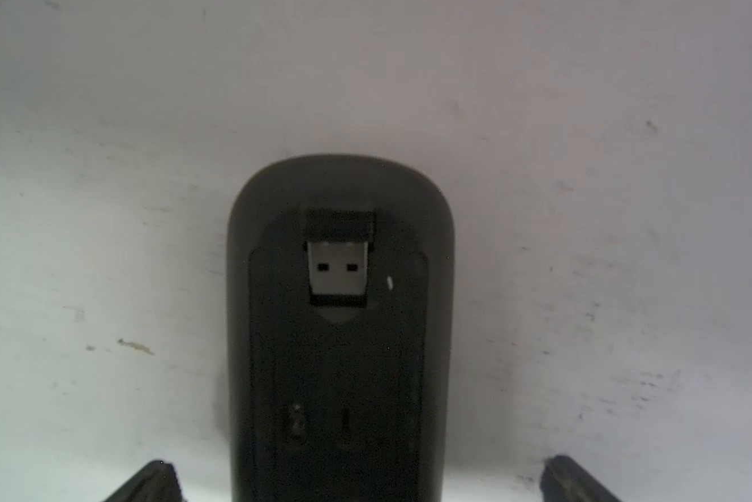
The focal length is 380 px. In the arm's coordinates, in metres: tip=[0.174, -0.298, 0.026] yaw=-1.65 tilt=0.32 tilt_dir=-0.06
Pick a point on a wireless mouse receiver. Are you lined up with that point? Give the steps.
Wireless mouse receiver: at (338, 271)
Spot straight below the gripper: (362, 476)
Error right in the image ~ -0.005 m
Error up in the image ~ 0.050 m
Image right, in the arm's axes = (cos(yaw), sin(yaw)) = (cos(-1.65), sin(-1.65)) = (-0.079, -0.997)
Image up, in the arm's axes = (-sin(yaw), cos(yaw)) = (0.997, -0.079)
Move = error right * image right + error up * image up = -0.005 * (-0.079, -0.997) + 0.050 * (0.997, -0.079) = (0.050, 0.001) m
Goal = tip + move = (0.174, -0.298) + (0.050, 0.001) = (0.224, -0.297) m
Distance to move = sqrt(0.050**2 + 0.001**2) = 0.050 m
Lined up (within 0.02 m)? 0.050 >= 0.02, so no
